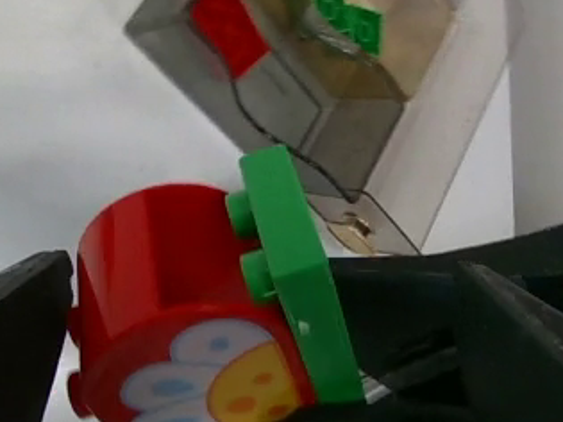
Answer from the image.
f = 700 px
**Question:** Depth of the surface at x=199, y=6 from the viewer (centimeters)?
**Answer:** 38.1 centimeters

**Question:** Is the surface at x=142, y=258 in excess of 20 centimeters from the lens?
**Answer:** nope

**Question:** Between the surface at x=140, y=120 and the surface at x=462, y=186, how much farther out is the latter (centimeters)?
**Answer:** 22.4 centimeters

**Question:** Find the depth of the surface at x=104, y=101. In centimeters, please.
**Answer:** 37.7 centimeters

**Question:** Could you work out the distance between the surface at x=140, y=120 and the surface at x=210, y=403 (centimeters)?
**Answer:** 28.4 centimeters

